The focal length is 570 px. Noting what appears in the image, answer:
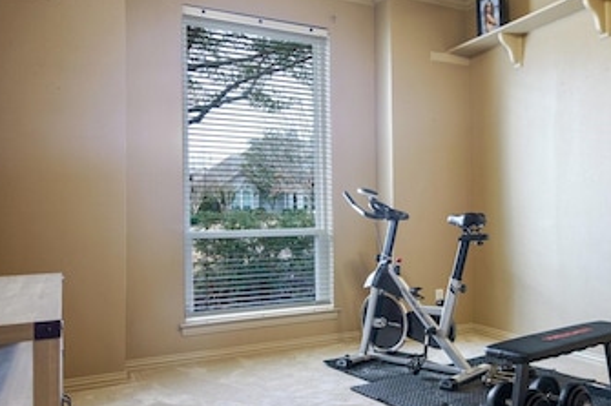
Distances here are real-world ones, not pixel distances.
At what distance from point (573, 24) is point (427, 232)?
199 cm

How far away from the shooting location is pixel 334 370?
12.4ft

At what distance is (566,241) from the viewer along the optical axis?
382 cm

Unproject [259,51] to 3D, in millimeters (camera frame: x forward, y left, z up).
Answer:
(4505, 318, 1157)

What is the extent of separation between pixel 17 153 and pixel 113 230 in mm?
667

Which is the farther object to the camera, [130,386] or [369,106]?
[369,106]

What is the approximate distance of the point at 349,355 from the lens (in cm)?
394

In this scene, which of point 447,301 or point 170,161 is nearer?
point 447,301

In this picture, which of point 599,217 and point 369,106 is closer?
point 599,217

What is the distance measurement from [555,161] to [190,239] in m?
2.69

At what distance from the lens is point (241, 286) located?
4406 millimetres

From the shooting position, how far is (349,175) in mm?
4689

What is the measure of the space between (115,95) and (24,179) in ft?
2.36

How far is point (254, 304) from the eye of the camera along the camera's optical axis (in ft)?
14.5

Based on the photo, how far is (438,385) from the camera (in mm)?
3340

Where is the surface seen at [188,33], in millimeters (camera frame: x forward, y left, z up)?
(4335, 802, 1219)

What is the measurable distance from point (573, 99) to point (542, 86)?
34 cm

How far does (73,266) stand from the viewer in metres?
3.71

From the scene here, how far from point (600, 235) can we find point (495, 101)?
1548 millimetres

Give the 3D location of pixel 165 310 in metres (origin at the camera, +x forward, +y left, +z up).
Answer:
(4.15, 0.93, -0.74)

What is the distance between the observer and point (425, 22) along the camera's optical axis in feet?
15.7
